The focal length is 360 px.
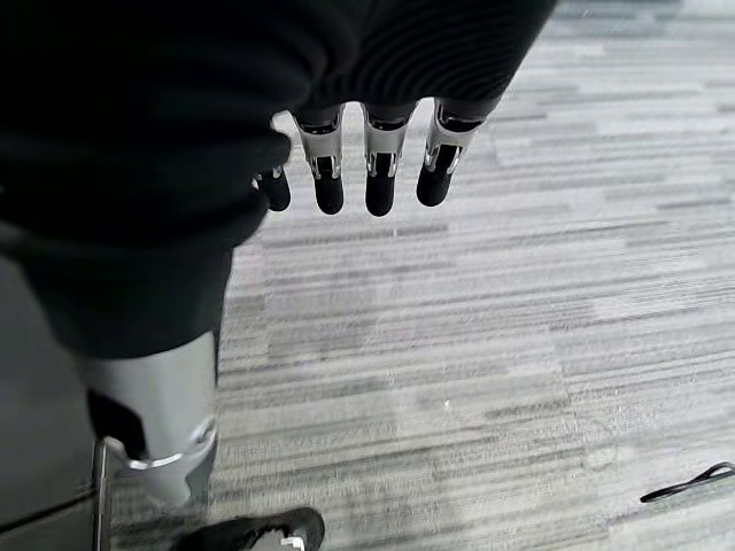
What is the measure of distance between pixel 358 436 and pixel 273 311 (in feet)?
0.76

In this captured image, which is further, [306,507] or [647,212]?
[647,212]

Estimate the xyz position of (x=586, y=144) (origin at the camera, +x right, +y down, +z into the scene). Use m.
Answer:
(0.462, -0.294, 0.710)

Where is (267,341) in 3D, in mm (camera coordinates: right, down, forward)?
(-131, 75, 568)

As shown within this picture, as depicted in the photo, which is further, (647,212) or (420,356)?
(647,212)

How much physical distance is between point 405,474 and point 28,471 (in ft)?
1.47

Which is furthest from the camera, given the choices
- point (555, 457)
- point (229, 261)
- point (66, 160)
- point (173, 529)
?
point (555, 457)

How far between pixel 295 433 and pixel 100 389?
20.04 inches

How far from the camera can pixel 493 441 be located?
0.54 metres

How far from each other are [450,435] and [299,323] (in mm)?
287

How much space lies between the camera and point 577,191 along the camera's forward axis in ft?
2.22

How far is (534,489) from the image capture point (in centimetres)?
52.8

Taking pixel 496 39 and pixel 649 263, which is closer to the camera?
pixel 496 39

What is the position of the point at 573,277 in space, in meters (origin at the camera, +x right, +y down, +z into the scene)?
(0.383, -0.029, 0.623)

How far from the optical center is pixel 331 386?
55.4cm

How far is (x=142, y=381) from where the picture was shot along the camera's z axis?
0.204ft

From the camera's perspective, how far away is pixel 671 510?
0.53 m

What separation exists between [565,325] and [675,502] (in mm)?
298

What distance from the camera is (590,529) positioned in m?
0.52

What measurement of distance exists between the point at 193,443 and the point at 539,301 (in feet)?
2.08

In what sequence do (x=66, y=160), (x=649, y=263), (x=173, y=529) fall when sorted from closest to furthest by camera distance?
(x=66, y=160), (x=173, y=529), (x=649, y=263)

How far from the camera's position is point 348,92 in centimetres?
8.2

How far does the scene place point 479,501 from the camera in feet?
1.70
